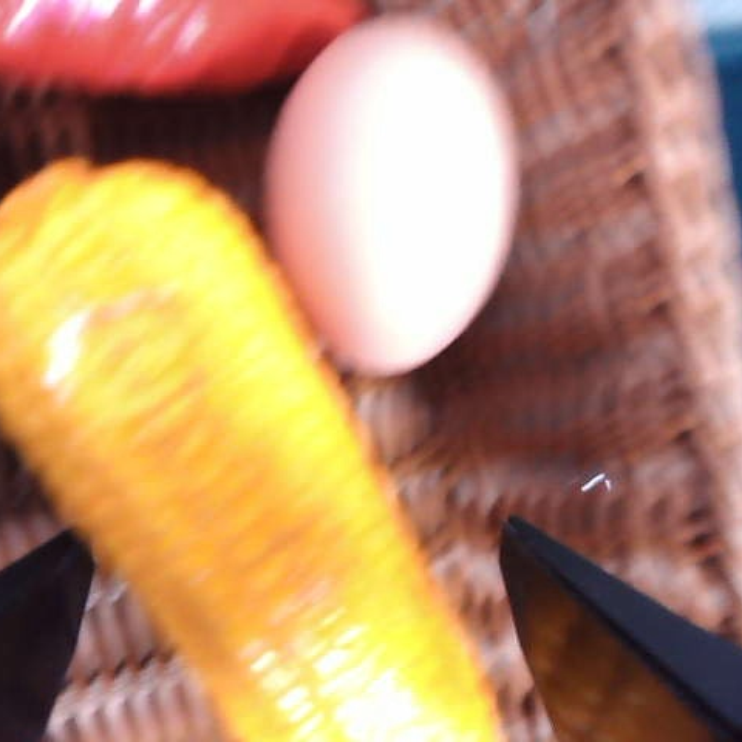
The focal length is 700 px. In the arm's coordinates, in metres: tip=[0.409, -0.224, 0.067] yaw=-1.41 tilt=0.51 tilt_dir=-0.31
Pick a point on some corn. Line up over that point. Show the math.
Corn: pixel (209, 512)
Where the gripper would land: (305, 540)
Gap right in the image ≈ -0.019 m
Gap up in the image ≈ 0.007 m
Image right, in the arm's axes = (cos(yaw), sin(yaw)) = (cos(-1.41), sin(-1.41)) = (0.160, -0.987)
Image up, in the arm's axes = (-sin(yaw), cos(yaw)) = (0.987, 0.160)
Move = gap right × image right + gap up × image up = -0.019 × (0.160, -0.987) + 0.007 × (0.987, 0.160) = (0.004, 0.020) m
New position = tip + move = (0.409, -0.224) + (0.004, 0.020) = (0.413, -0.204) m
Distance to move = √(0.004² + 0.020²) = 0.02040 m
Already lined up (within 0.02 m)? 0.02040 ≥ 0.02, so no
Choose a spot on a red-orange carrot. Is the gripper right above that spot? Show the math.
Red-orange carrot: pixel (85, 39)
Where the gripper would land: (305, 540)
Gap right in the image ≈ -0.038 m
Gap up in the image ≈ 0.083 m
Image right, in the arm's axes = (cos(yaw), sin(yaw)) = (cos(-1.41), sin(-1.41)) = (0.160, -0.987)
Image up, in the arm's axes = (-sin(yaw), cos(yaw)) = (0.987, 0.160)
Move = gap right × image right + gap up × image up = -0.038 × (0.160, -0.987) + 0.083 × (0.987, 0.160) = (0.076, 0.051) m
New position = tip + move = (0.409, -0.224) + (0.076, 0.051) = (0.485, -0.173) m
Distance to move = √(0.076² + 0.051²) = 0.092 m
Lined up (within 0.02 m)? 0.092 ≥ 0.02, so no
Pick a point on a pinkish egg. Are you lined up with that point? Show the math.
Pinkish egg: pixel (393, 195)
Where the gripper would land: (305, 540)
Gap right in the image ≈ 0.013 m
Gap up in the image ≈ 0.059 m
Image right, in the arm's axes = (cos(yaw), sin(yaw)) = (cos(-1.41), sin(-1.41)) = (0.160, -0.987)
Image up, in the arm's axes = (-sin(yaw), cos(yaw)) = (0.987, 0.160)
Move = gap right × image right + gap up × image up = 0.013 × (0.160, -0.987) + 0.059 × (0.987, 0.160) = (0.060, -0.003) m
New position = tip + move = (0.409, -0.224) + (0.060, -0.003) = (0.469, -0.227) m
Distance to move = √(0.060² + (-0.003)²) = 0.060 m
Lined up (within 0.02 m)? 0.060 ≥ 0.02, so no
